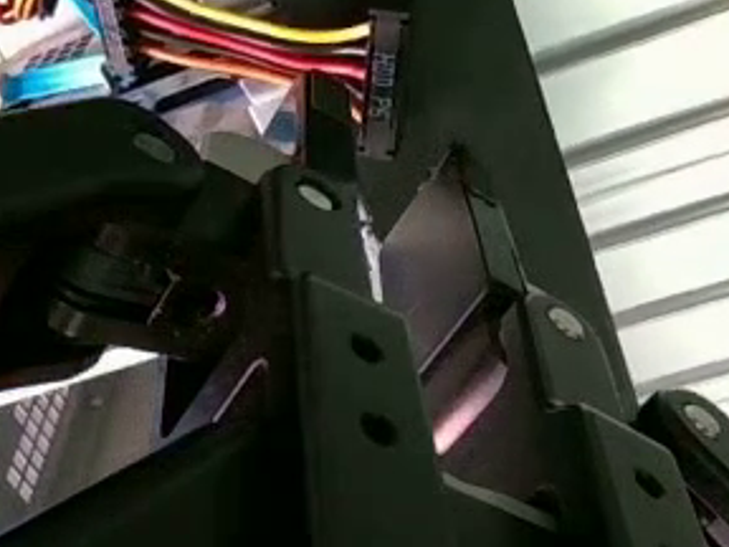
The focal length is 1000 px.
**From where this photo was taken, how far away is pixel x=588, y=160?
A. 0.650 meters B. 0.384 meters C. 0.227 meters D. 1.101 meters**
B

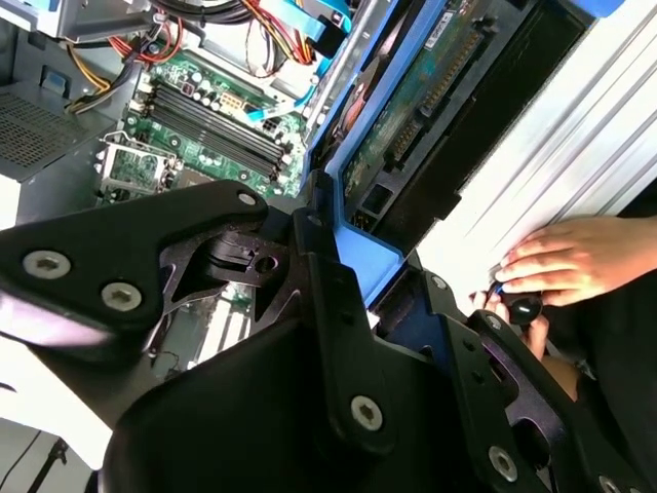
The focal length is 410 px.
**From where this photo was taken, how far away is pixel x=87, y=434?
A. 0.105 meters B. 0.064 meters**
B

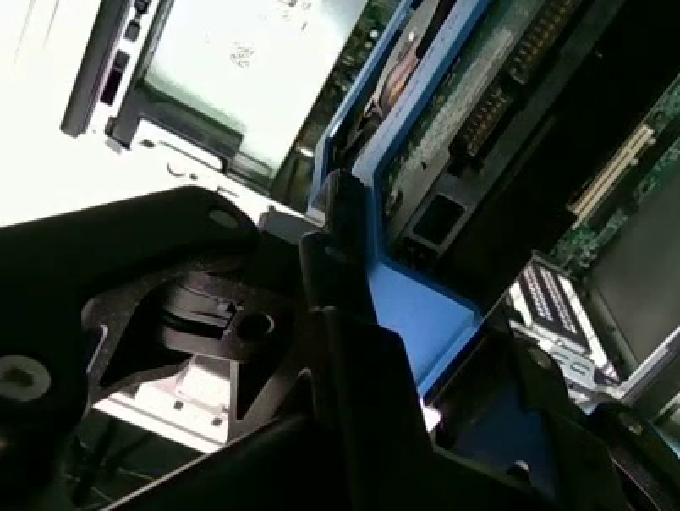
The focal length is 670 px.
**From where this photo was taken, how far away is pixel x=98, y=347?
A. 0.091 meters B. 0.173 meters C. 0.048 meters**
A

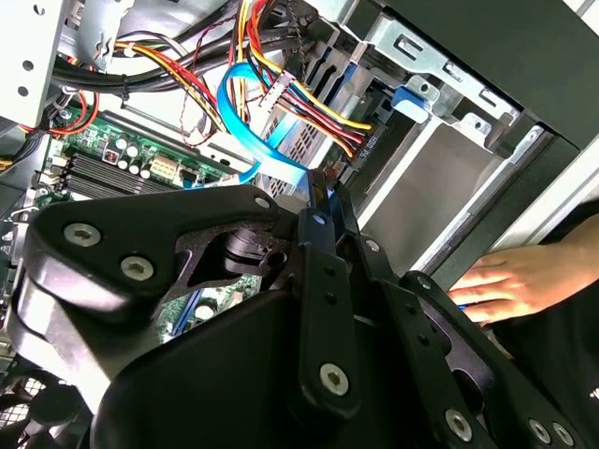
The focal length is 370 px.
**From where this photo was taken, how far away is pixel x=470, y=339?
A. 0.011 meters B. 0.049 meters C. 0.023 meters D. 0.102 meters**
D

